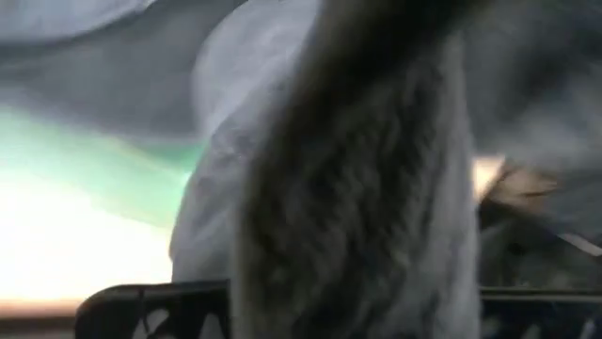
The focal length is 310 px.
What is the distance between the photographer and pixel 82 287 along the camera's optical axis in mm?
214

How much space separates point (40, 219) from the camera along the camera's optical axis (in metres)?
0.178

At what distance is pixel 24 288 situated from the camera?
193 mm

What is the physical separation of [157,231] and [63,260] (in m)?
0.058

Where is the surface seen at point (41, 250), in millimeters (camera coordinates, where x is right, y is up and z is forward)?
(-162, -48, 186)

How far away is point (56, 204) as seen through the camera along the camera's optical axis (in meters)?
0.178

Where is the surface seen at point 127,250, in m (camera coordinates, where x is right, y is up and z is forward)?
(-0.126, -0.056, 0.217)

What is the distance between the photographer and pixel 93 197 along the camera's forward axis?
0.186m

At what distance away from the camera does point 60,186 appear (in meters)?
0.174

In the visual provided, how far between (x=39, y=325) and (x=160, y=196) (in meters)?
0.123

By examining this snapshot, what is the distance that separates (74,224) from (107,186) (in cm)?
3.2

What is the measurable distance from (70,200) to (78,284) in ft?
0.236

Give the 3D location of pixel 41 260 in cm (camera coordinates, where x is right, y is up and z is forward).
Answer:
(-16.5, -5.5, 19.0)

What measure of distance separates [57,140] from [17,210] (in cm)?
4.8

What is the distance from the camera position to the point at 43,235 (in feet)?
0.599

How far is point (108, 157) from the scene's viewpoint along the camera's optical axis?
17.9 centimetres

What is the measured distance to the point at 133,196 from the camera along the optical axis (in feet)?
0.651

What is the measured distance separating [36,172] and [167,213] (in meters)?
0.078

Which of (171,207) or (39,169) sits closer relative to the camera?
(39,169)

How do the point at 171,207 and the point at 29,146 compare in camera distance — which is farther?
the point at 171,207
